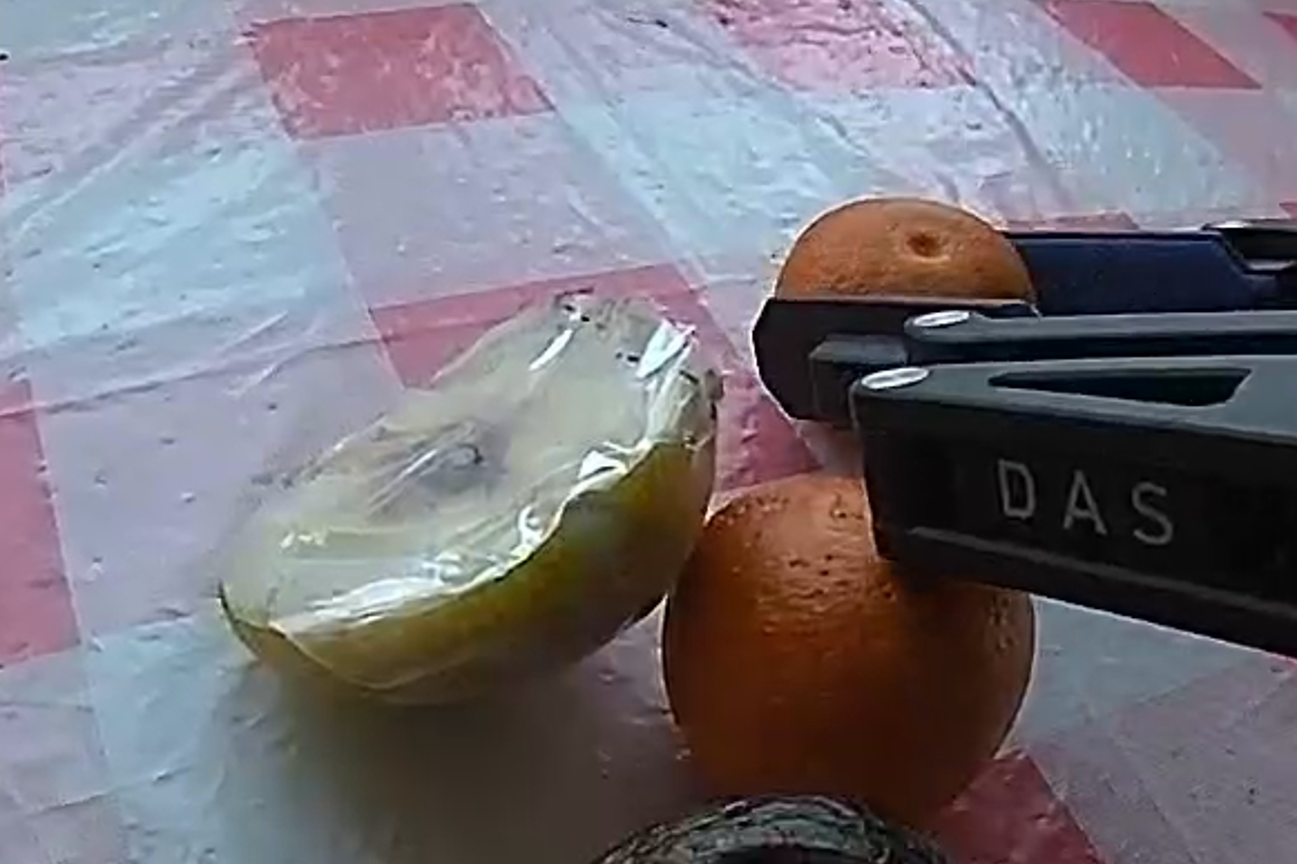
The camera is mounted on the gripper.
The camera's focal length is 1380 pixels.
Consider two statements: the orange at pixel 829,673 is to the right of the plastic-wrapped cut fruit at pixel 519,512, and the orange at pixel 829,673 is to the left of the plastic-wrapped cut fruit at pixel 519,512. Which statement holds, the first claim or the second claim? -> the first claim
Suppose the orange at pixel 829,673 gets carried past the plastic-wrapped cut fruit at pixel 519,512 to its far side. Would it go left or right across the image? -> left
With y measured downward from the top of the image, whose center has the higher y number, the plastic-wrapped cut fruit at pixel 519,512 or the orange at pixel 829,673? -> the orange
